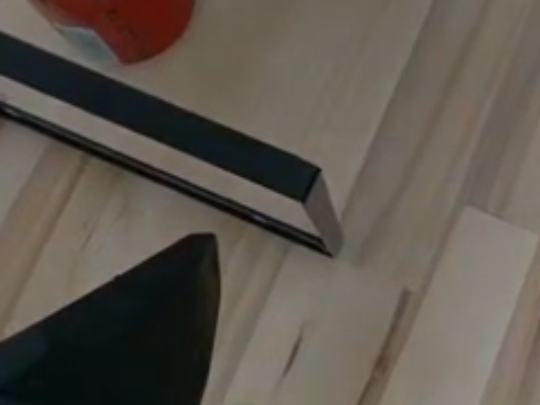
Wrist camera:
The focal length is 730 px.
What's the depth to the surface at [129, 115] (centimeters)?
About 20.0 centimeters
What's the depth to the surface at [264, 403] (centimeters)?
About 35.8 centimeters
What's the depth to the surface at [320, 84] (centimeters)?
About 33.4 centimeters
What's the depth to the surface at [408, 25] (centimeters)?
About 33.3 centimeters
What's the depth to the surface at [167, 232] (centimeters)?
About 37.8 centimeters
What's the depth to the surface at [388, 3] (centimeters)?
About 33.7 centimeters
